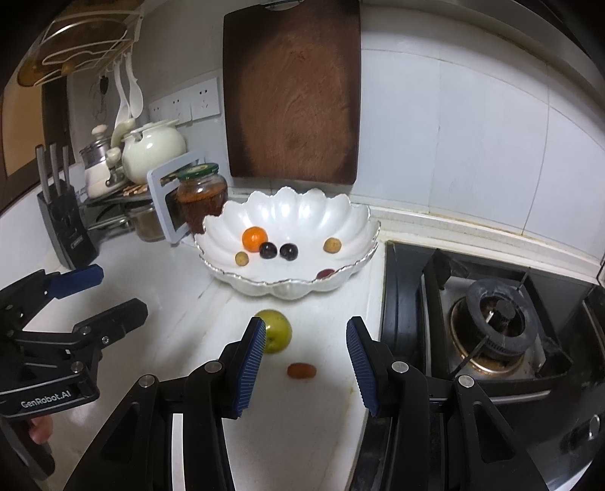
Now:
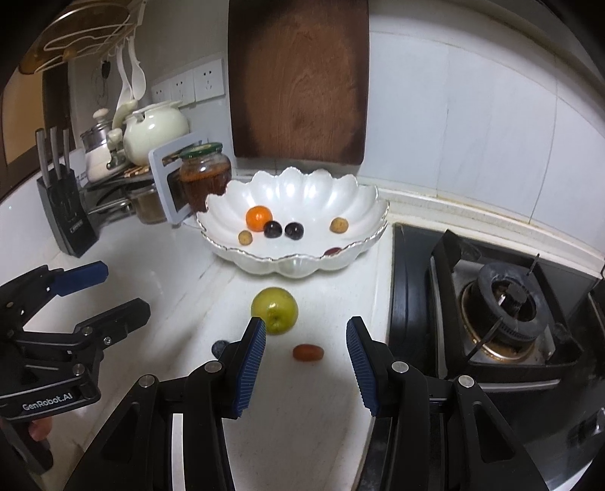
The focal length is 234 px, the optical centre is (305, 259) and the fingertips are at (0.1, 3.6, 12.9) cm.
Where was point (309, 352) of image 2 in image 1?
[302, 370]
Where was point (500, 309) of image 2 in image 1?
[487, 326]
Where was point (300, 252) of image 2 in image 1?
[294, 275]
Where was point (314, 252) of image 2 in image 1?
[307, 275]
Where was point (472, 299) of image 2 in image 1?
[461, 316]
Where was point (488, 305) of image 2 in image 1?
[475, 322]
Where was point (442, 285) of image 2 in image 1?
[431, 304]
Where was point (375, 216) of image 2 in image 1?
[367, 236]
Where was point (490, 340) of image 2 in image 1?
[478, 355]
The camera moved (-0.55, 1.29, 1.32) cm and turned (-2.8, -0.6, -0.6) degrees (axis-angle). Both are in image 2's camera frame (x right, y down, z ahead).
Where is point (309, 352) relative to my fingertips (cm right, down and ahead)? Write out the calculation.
Same point in image 1: (302, 370)
Lens distortion: small
Corrected for the turn = (302, 370) rotated by (2.8, 0.6, 0.6) degrees = (303, 356)
Shift in x = 303 − 309 = -6 px, too small to triangulate
Estimated depth ≈ 20.9 cm
Right of the camera ≈ 0.3 cm
Down from the camera ≈ 8.8 cm
From the fingertips = (right, down, depth) − fingertips = (0.3, 8.8, 20.9) − (0.1, 3.6, 12.9) = (0.2, 5.2, 8.0) cm
Would the fingertips close on that exact spot? no
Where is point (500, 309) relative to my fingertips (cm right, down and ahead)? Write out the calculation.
Same point in image 1: (487, 326)
Lens distortion: too large to triangulate
Estimated depth ≈ 18.0 cm
Right of the camera ≈ 20.8 cm
Down from the camera ≈ 5.3 cm
From the fingertips = (right, down, depth) − fingertips = (20.8, 5.3, 18.0) − (0.1, 3.6, 12.9) = (20.7, 1.7, 5.1) cm
Would the fingertips close on that exact spot? no
